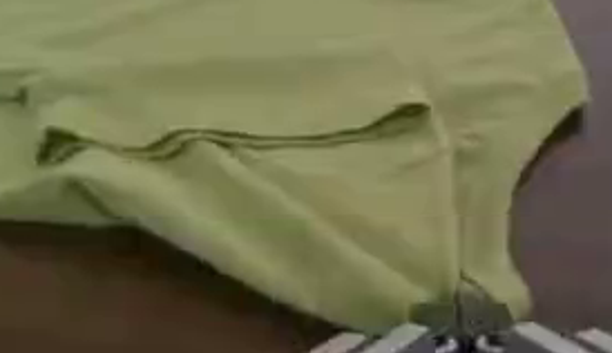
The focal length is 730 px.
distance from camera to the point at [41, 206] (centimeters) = 30.9
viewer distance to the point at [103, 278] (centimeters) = 28.1
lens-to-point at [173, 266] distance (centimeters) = 28.6
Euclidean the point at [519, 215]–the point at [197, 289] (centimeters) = 12.8
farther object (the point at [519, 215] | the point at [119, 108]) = point at [119, 108]
